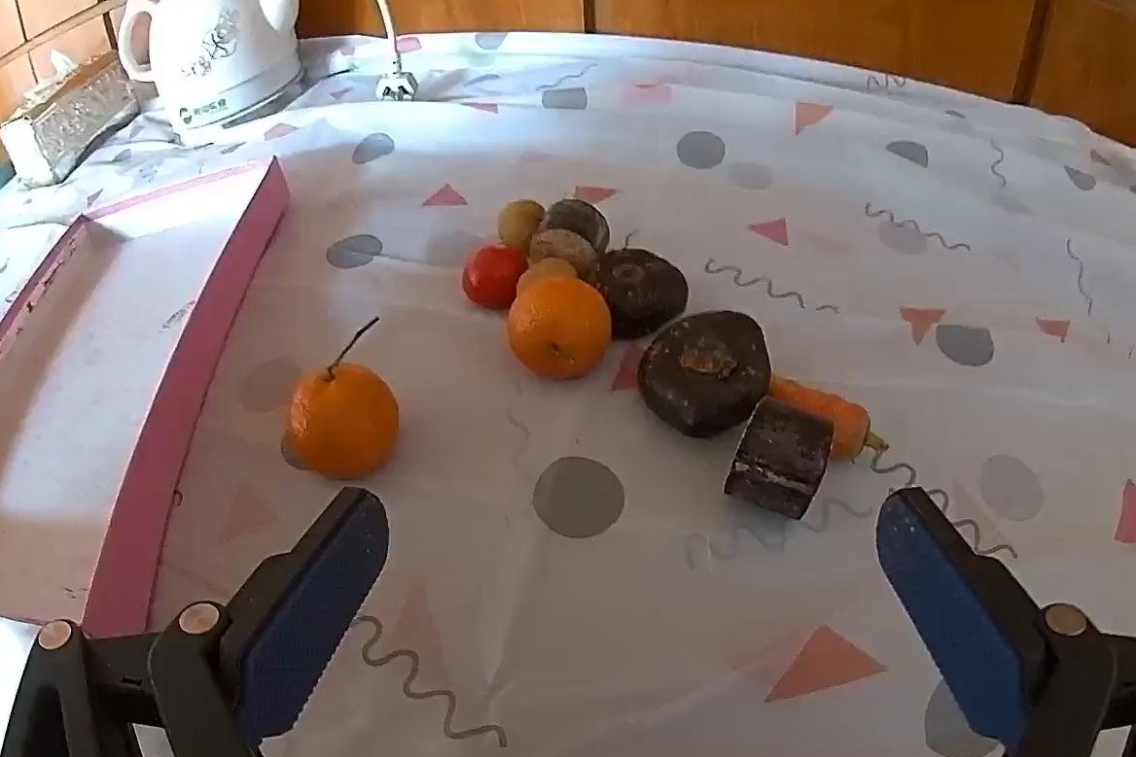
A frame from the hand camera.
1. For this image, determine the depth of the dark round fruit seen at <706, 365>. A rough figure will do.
I'd estimate 21 cm.
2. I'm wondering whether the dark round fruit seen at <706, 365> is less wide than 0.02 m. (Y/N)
N
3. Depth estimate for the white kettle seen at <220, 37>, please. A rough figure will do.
Somewhere near 38 cm.
